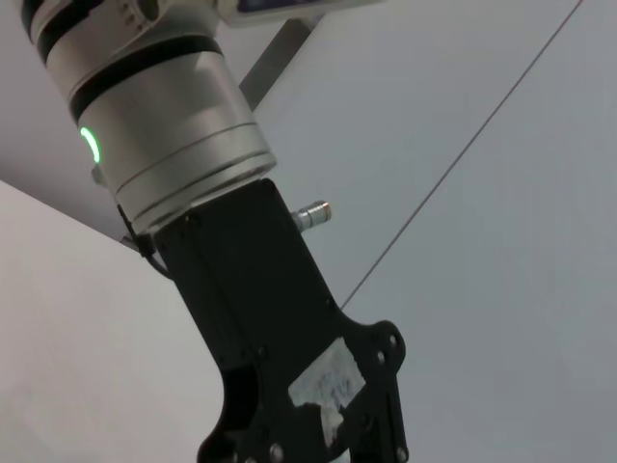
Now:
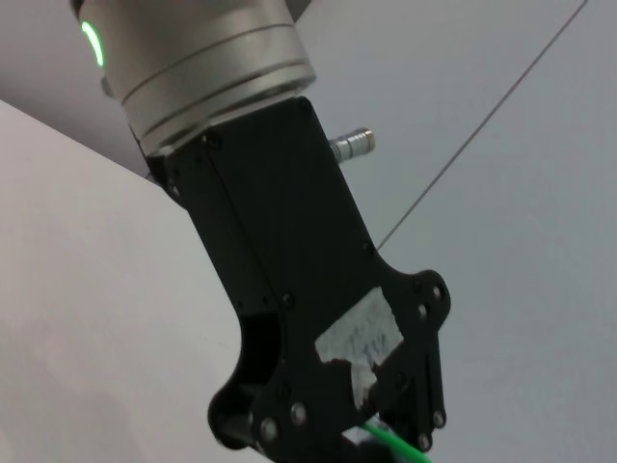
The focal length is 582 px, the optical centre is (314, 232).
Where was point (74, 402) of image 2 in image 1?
out of view
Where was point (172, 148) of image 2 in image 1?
[158, 226]
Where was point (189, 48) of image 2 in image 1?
[173, 147]
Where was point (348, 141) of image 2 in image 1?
[308, 212]
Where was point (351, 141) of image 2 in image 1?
[311, 212]
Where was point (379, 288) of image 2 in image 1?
[341, 339]
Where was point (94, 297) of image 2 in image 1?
[76, 361]
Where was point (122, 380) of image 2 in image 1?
[106, 440]
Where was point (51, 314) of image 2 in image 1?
[35, 379]
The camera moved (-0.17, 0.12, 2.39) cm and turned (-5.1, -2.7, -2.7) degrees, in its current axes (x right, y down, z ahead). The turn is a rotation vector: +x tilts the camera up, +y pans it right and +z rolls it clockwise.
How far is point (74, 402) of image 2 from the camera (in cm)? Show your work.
Match in image 1: out of view, so can't triangulate
Depth ≈ 25.6 cm
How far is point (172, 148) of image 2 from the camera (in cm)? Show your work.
Match in image 1: (158, 226)
Lens distortion: small
With the camera's turn undone = (158, 226) rotated by (5.1, 2.7, 2.7) degrees = (188, 168)
Disparity in y = 168 − 148 = 20 px
Pixels from centre = 168 − 232 = -64 px
Depth = (focal length × move down − pixels from centre × move ahead) ÷ disparity = (582 × 0.12 − (-64) × 2.39) ÷ 20 = (69.84 − (-152.96)) ÷ 20 = 222.8 ÷ 20 = 11.1 cm
